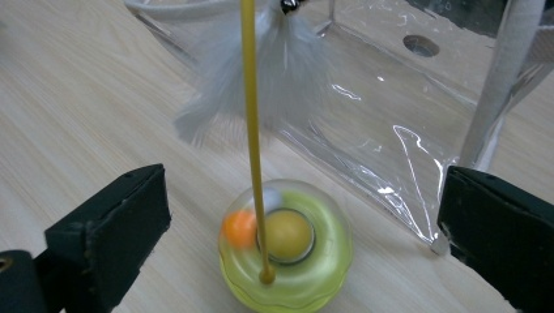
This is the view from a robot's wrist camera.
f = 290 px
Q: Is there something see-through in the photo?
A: Yes, there is a clear plastic sheet with pale edging.
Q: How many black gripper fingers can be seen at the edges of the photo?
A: There are two black gripper fingers.
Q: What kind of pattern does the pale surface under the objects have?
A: It has a light wood-grain pattern.
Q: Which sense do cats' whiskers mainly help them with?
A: Cats' whiskers mainly help with their sense of touch.
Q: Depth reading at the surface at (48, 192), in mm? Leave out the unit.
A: 240
